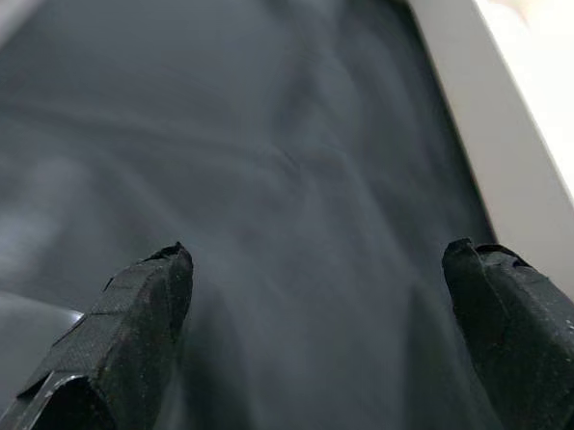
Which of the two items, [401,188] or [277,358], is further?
[401,188]

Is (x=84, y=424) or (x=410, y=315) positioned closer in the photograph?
(x=84, y=424)

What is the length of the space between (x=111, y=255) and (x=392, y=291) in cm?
9.0

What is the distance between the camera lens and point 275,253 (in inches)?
5.23

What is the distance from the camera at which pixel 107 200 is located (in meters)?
0.132

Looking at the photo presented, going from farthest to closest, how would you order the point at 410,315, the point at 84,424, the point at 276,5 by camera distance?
the point at 276,5, the point at 410,315, the point at 84,424

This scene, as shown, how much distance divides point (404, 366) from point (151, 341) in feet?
0.241

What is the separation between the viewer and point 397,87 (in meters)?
0.187

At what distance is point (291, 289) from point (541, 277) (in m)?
0.070

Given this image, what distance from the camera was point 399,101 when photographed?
18.3 cm

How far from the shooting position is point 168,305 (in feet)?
0.273

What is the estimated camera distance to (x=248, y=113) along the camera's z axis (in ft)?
0.529

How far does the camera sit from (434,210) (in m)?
0.152

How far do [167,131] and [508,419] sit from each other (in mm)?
135

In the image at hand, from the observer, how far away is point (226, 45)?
0.595ft

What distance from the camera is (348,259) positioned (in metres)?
0.134

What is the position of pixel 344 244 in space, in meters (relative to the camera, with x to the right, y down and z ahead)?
(0.020, 0.010, 0.137)

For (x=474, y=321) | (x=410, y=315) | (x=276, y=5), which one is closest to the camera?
(x=474, y=321)

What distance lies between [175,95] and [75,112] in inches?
1.51

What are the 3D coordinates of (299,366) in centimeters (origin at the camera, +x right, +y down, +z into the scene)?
(0.4, 4.3, 11.1)

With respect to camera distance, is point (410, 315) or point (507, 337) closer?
point (507, 337)

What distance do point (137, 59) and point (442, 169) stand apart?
140mm

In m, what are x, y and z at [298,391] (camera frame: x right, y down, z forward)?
(0.003, 0.049, 0.108)
